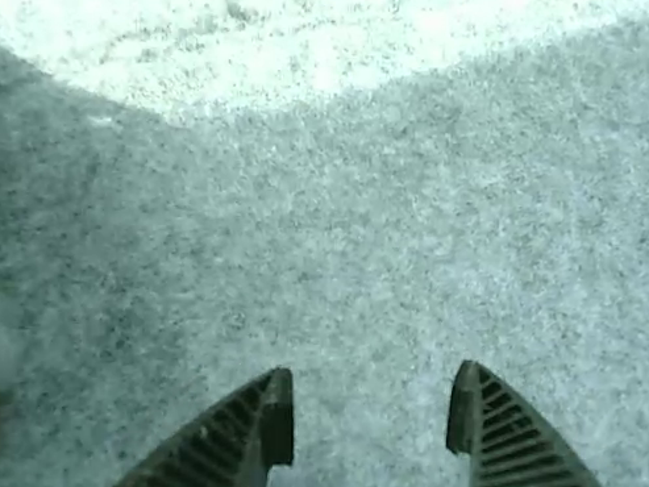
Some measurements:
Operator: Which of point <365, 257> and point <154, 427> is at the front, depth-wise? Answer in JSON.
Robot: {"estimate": "point <154, 427>"}
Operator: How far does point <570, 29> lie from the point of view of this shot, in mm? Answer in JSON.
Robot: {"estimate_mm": 237}
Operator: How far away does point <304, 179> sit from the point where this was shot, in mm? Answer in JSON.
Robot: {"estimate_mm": 187}
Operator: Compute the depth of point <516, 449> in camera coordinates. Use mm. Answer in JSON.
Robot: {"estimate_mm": 101}
